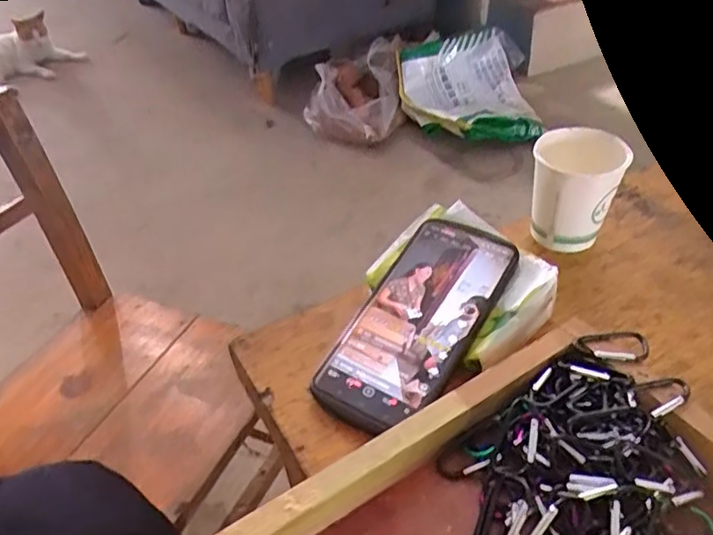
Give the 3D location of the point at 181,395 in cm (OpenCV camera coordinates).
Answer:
(-18.8, 13.8, 65.1)

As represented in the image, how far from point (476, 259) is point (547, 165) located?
9.5 centimetres

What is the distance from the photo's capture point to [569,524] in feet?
0.976

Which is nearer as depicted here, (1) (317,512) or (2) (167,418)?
(1) (317,512)

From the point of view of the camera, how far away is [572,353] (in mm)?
372

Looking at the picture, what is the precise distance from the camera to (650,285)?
0.475 metres

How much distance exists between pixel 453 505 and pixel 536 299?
154mm

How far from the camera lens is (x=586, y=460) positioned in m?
0.318

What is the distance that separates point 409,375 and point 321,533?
0.370 ft

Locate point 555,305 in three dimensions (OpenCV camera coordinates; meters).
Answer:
(0.147, 0.028, 0.446)

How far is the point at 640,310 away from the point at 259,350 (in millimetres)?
286

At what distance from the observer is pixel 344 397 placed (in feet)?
1.252

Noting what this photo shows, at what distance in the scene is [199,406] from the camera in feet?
2.103

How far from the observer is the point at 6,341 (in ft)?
3.920

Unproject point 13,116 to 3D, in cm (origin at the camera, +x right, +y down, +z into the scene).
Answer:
(-37.2, -16.4, 65.6)

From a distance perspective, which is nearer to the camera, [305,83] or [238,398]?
[238,398]

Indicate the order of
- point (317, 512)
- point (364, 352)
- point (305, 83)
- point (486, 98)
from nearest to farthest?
point (317, 512)
point (364, 352)
point (486, 98)
point (305, 83)

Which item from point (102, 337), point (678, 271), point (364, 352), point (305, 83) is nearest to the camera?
point (364, 352)

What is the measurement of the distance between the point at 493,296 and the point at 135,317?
1.635ft

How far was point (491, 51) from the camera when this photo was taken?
2.043 meters

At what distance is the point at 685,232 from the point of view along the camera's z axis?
52.5 cm

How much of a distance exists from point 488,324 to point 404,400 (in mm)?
82

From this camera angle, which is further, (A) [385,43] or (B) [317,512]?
(A) [385,43]
